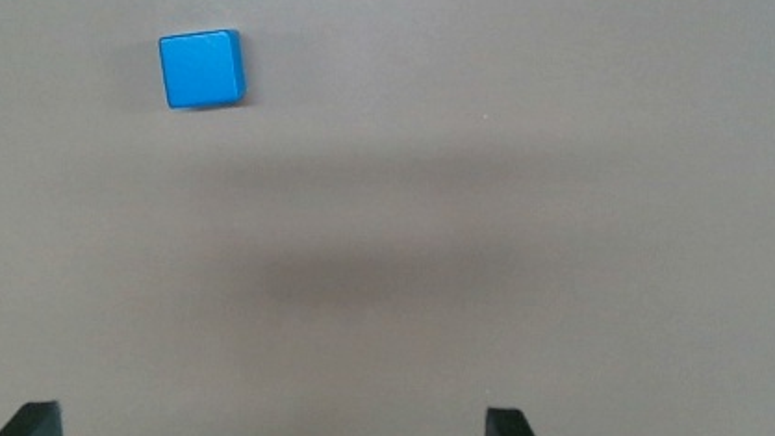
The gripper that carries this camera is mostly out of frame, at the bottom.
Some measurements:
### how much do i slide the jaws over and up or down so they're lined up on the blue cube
74 mm left, 83 mm up.

